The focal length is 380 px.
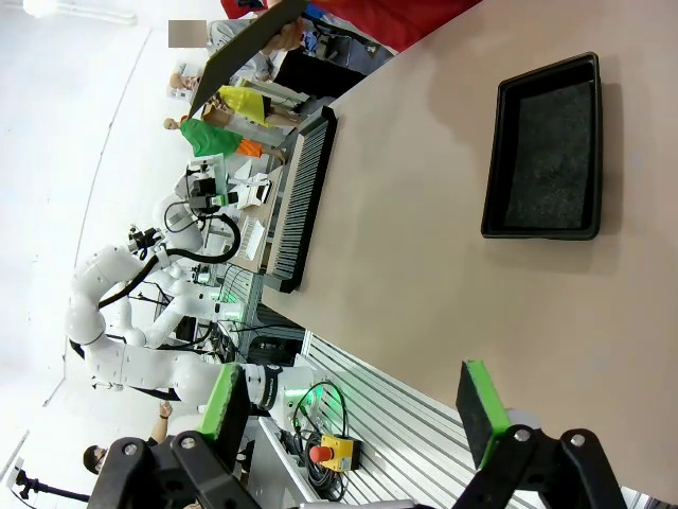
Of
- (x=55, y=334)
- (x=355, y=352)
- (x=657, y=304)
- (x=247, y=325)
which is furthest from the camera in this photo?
(x=55, y=334)

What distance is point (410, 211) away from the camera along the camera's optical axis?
1.883 feet

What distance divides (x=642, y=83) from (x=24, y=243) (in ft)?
19.46

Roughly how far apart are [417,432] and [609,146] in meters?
0.57

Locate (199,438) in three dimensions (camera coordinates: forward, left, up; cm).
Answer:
(9.7, 4.1, -5.1)

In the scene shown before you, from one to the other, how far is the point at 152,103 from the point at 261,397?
498.8 centimetres

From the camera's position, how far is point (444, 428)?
59.7cm

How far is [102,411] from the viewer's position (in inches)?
162.24

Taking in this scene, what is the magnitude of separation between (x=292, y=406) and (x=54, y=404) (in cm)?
471.8

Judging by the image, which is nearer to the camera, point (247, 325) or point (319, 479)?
point (319, 479)

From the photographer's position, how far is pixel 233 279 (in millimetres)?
2517

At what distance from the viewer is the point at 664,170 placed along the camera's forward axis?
0.23 metres

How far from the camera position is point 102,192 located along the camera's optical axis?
4.42 meters

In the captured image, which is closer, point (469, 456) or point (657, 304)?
point (657, 304)

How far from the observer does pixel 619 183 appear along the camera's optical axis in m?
0.27

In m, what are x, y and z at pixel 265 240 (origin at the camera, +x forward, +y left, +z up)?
(2.002, 0.402, 0.117)

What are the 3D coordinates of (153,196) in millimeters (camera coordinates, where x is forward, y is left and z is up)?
(4765, 2586, 901)

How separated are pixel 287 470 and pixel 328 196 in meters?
0.77

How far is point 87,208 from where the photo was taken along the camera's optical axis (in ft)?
14.24

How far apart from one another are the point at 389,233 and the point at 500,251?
0.785 feet

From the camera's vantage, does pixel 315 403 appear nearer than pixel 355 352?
No

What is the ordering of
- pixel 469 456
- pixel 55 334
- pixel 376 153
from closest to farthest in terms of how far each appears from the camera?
pixel 469 456, pixel 376 153, pixel 55 334

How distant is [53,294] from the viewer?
4.23 meters
